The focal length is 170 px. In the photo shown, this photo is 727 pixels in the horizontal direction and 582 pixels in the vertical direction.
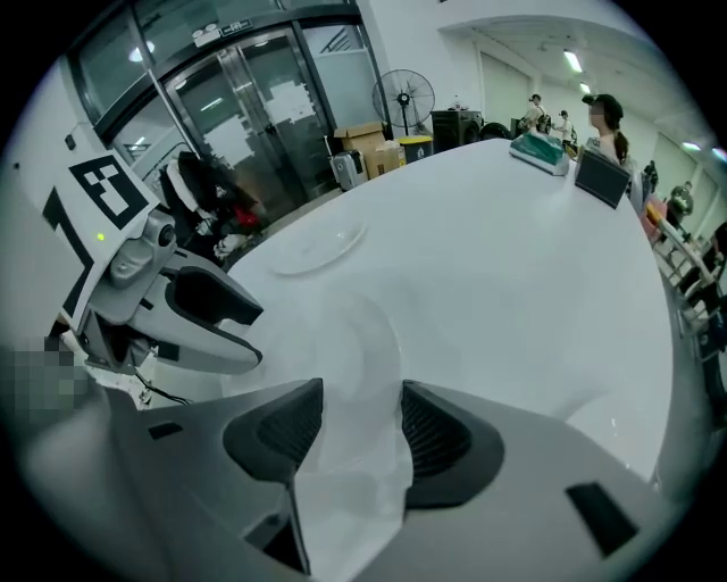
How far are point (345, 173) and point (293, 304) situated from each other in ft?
6.483

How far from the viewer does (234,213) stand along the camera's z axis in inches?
58.06

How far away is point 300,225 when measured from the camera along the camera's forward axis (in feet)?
0.925

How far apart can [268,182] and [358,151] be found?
45.99 inches

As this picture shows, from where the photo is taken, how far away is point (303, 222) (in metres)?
0.287

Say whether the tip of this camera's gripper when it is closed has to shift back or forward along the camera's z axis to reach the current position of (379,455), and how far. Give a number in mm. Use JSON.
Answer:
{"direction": "back", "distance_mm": 21}

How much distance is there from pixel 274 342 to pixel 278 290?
0.241 feet

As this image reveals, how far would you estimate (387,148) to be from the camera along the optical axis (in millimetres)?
1474

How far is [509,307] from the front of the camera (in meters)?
0.120

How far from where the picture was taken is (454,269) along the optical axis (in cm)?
15.4

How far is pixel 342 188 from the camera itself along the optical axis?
1.883m

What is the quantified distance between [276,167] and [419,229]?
94.27 inches

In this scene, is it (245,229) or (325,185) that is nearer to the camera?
(245,229)

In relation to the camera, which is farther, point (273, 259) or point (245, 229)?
point (245, 229)

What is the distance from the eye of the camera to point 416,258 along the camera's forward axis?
17.4 cm

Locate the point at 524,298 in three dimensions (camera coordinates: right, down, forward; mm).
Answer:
(141, 1, 120)

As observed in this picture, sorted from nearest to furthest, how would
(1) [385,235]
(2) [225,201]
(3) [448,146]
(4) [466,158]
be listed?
1. (1) [385,235]
2. (4) [466,158]
3. (2) [225,201]
4. (3) [448,146]

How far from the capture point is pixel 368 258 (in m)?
0.189

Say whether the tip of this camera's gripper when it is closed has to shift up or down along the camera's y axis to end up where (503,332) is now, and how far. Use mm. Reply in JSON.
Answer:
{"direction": "up", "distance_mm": 25}

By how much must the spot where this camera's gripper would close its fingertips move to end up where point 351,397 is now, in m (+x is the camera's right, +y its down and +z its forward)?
(-0.003, 0.017, 0.002)

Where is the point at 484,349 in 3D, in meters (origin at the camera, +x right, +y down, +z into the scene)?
(0.088, 0.039, 0.109)

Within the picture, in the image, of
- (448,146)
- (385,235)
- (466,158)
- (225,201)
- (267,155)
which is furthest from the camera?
(448,146)

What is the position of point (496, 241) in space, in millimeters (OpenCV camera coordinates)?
(150, -63, 162)

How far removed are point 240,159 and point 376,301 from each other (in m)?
2.499

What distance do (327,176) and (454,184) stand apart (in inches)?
94.30

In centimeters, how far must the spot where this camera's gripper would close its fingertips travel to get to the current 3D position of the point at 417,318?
7.1

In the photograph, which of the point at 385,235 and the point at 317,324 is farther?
the point at 385,235
